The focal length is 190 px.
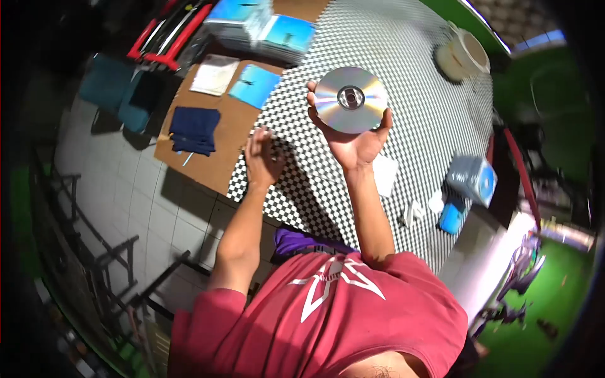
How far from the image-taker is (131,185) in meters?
1.257

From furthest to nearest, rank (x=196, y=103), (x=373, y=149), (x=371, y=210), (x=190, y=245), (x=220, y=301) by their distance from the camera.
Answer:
(x=190, y=245), (x=196, y=103), (x=371, y=210), (x=373, y=149), (x=220, y=301)

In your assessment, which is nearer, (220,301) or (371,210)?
(220,301)

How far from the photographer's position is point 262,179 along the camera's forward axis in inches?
19.99

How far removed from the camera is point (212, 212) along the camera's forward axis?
1364 millimetres

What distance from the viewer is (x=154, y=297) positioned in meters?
0.899

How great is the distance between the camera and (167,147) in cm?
50.0

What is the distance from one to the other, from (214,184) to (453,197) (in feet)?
2.811

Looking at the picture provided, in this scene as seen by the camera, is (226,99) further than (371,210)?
Yes

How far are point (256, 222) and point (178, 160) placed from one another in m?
0.361

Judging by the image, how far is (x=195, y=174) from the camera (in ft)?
1.730

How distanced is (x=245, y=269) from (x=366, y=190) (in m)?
0.254

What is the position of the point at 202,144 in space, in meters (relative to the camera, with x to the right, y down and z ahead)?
(-0.313, -0.126, 0.512)

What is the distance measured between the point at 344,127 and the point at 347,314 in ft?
0.874

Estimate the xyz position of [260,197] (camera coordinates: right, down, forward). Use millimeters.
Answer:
(-114, 26, 461)

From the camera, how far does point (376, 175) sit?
577mm

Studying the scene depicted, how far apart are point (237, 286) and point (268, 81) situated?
53.8 centimetres

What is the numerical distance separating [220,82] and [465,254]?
8.696 ft

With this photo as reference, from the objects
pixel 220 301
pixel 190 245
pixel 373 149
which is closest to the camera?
pixel 220 301

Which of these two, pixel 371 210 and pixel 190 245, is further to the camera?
pixel 190 245

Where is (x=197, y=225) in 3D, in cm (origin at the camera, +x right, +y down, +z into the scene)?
(-88.0, 31.0, 136.3)

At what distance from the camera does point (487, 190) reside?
18.03 inches

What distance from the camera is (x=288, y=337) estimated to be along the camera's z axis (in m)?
0.160
